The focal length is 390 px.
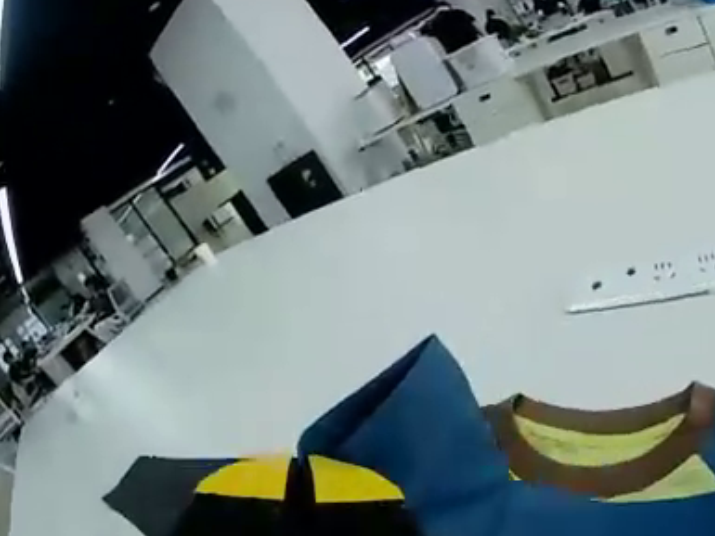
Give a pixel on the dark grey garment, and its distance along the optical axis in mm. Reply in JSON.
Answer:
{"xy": [155, 492], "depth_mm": 320}

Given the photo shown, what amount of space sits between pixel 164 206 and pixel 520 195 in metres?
5.710

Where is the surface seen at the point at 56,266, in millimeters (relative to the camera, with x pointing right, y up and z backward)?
(-4462, 45, -4623)

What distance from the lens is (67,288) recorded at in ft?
15.368

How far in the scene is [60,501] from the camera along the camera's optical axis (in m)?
0.369

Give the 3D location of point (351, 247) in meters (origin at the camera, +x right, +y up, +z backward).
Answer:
(-0.009, 0.036, -0.704)

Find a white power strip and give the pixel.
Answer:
(708, 268)

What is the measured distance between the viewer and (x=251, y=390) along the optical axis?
430 millimetres

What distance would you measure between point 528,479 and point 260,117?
2.752 m

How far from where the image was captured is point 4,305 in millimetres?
4023

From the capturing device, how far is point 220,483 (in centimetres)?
8.5

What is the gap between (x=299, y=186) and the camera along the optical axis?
2.493m

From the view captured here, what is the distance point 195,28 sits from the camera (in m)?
2.325

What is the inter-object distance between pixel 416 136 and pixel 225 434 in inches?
107.99

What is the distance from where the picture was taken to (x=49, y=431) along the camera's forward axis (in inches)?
27.60

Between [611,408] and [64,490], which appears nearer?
[611,408]

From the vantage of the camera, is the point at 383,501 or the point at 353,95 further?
the point at 353,95

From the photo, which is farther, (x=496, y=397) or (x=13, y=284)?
(x=13, y=284)

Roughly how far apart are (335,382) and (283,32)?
2854 mm

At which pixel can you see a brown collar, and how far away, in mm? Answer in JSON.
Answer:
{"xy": [606, 420], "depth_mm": 176}
